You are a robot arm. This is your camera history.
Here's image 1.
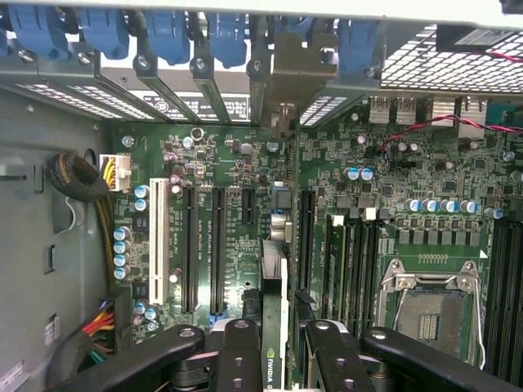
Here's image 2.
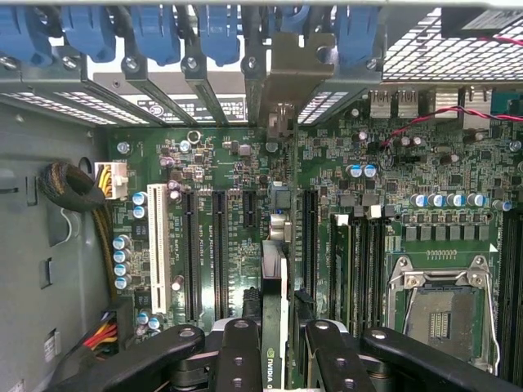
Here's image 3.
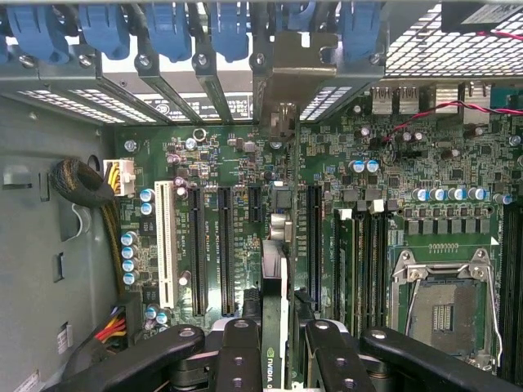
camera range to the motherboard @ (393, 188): 22.8 cm.
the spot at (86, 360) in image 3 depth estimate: 17.1 cm.
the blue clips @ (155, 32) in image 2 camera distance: 9.4 cm.
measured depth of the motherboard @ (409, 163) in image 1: 22.3 cm.
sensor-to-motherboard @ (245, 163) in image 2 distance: 22.0 cm.
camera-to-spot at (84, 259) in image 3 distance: 19.1 cm.
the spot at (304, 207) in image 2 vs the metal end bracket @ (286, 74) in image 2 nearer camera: The metal end bracket @ (286, 74) in image 2.
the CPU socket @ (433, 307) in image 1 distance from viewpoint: 23.6 cm.
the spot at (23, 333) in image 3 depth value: 14.2 cm.
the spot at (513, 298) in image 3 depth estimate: 23.5 cm.
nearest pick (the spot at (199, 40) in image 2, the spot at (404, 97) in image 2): The spot at (199, 40) in image 2.
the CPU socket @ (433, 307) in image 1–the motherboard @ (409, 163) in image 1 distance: 10.9 cm.
